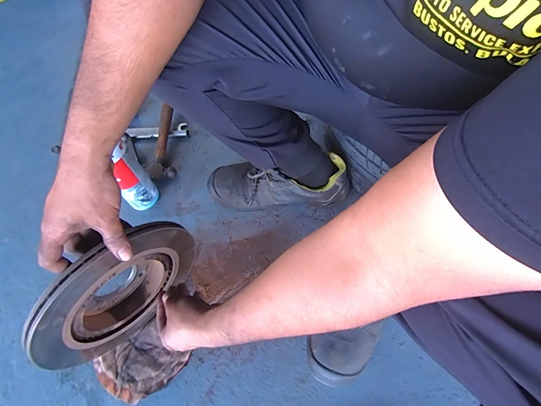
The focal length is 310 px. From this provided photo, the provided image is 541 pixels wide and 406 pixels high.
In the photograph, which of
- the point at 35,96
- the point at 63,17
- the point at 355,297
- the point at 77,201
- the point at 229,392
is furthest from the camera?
the point at 63,17

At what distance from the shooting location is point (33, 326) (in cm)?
34.1

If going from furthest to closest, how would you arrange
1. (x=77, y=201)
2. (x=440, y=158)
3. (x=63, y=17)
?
(x=63, y=17) → (x=77, y=201) → (x=440, y=158)

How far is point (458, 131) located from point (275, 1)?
0.974 feet

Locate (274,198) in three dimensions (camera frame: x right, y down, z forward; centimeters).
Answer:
(0.8, -0.9, 60.1)

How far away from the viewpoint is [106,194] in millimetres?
325

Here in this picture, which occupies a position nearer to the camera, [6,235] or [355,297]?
[355,297]

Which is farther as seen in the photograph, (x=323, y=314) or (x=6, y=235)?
(x=6, y=235)

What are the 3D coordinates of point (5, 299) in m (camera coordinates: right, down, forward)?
(-0.541, 0.198, 0.623)

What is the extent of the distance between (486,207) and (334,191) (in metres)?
0.45

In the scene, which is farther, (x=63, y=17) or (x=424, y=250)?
(x=63, y=17)

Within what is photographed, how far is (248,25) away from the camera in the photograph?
35.2cm

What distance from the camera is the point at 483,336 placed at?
0.18 m

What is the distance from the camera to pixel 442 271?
0.560 ft

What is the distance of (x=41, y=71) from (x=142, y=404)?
40.26 inches

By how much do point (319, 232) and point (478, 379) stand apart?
0.485ft

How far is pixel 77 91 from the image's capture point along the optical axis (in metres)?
0.30

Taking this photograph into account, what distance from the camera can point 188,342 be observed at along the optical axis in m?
0.40

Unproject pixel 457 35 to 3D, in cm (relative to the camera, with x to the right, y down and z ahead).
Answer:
(9.8, -8.8, 16.1)

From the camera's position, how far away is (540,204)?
12.2 centimetres

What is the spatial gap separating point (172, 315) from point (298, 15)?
0.41 metres

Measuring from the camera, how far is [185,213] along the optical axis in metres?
0.66

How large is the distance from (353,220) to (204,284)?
1.380 ft
